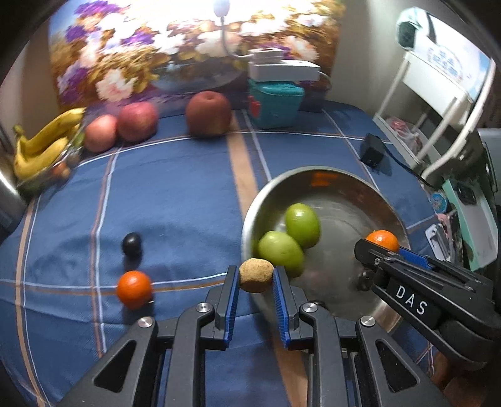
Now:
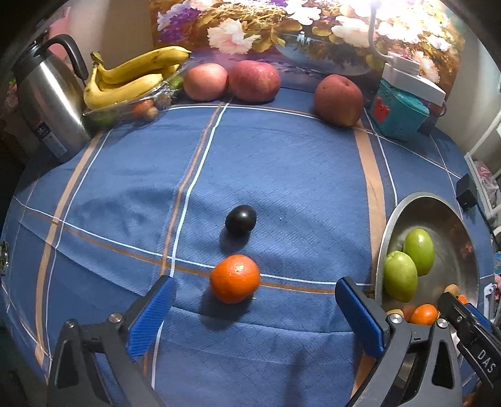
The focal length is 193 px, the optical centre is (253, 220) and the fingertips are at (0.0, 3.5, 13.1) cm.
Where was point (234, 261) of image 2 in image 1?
[126, 276]
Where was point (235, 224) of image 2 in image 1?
[128, 249]
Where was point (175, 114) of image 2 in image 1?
[83, 169]
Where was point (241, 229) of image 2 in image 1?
[133, 252]
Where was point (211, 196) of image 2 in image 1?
[113, 232]
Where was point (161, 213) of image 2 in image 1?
[84, 255]
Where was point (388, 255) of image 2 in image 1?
[261, 237]
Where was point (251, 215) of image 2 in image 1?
[137, 239]
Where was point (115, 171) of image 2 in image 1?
[49, 230]
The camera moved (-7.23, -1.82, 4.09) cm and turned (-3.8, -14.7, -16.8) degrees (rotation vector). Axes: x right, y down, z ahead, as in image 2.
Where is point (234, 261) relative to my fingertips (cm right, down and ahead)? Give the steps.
In image 1: (126, 276)
Lens distortion: too large to triangulate
Estimated depth ≈ 13.2 cm
Right of the camera = (x - centre x) * depth / focal length = (234 - 253) * 13.2 / 193 = -1.3 cm
Down from the camera = (y - centre y) * depth / focal length = (261 - 220) * 13.2 / 193 = 2.8 cm
Offset = (right, down, depth) - fingertips = (-1.3, 2.8, 13.2) - (0.0, 3.5, 13.1) = (-1.3, -0.7, 0.1) cm
Would the fingertips close on that exact spot? yes
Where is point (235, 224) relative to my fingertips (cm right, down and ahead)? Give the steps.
In image 1: (128, 249)
Lens distortion: too large to triangulate
Estimated depth ≈ 15.4 cm
Right of the camera = (x - centre x) * depth / focal length = (235 - 253) * 15.4 / 193 = -1.4 cm
Down from the camera = (y - centre y) * depth / focal length = (224 - 220) * 15.4 / 193 = 0.3 cm
Offset = (right, down, depth) - fingertips = (-1.4, 0.3, 15.4) - (0.0, 3.5, 13.1) = (-1.4, -3.2, 2.3) cm
Would the fingertips close on that exact spot? no
